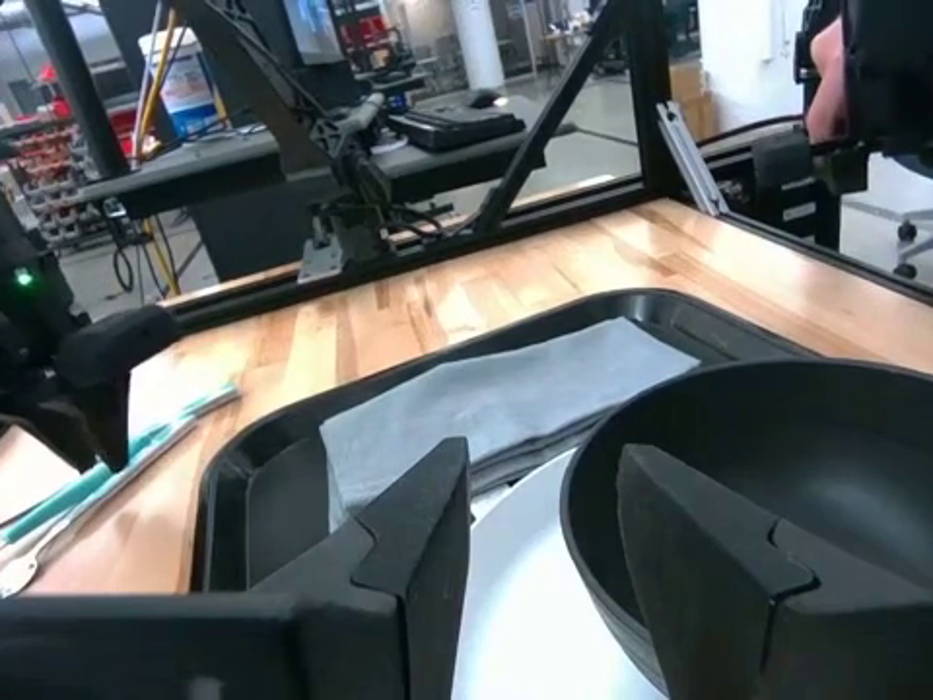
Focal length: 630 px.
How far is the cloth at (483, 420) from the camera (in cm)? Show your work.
Real size: about 23.7 cm
Opposite edges: (330, 461), (698, 363)
Size in the image = sqrt((698 - 330)^2 + (461 - 363)^2) = 381 px
Depth = focal length * real size / size in the image = 630 * 23.7 / 381 = 39.2 cm
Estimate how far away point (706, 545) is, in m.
0.07
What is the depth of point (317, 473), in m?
0.40
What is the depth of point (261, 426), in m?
0.43
